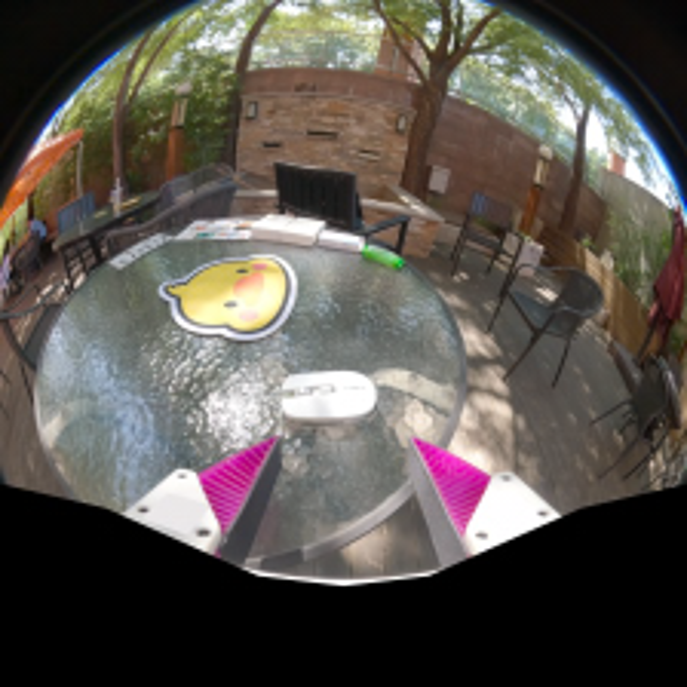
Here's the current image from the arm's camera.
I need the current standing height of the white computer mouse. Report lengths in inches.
0.8 in
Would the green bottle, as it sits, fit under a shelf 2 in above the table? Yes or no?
yes
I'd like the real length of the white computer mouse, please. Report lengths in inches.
3.7 in
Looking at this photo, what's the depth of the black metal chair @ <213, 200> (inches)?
31.6 in
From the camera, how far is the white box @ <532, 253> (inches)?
109.1 in
